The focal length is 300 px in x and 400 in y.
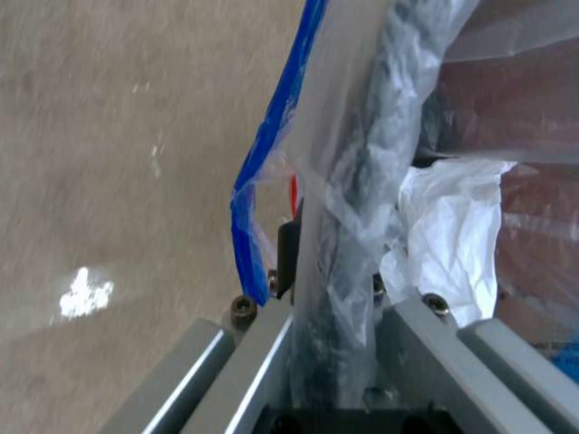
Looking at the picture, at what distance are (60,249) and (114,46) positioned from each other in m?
0.22

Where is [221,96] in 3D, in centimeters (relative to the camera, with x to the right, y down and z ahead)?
(-10.0, -13.3, 43.4)

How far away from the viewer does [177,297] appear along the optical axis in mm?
420

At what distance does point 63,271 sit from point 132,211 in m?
0.10

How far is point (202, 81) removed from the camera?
42.6cm

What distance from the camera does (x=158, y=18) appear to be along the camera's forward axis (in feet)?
1.34

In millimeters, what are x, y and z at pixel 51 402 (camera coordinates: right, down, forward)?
(-307, 182, 376)

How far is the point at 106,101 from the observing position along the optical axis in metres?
0.40

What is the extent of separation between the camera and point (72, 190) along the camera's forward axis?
38.5 centimetres

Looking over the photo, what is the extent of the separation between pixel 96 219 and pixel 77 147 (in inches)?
3.00

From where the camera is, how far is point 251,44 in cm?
44.7

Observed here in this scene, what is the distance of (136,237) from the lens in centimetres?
40.5

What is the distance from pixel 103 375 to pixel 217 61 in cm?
36.5

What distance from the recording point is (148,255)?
410 mm

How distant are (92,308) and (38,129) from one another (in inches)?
7.41

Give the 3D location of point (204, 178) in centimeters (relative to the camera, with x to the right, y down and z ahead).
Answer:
(-12.3, -4.1, 42.9)

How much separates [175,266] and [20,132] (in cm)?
23.0

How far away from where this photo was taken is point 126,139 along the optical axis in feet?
1.32
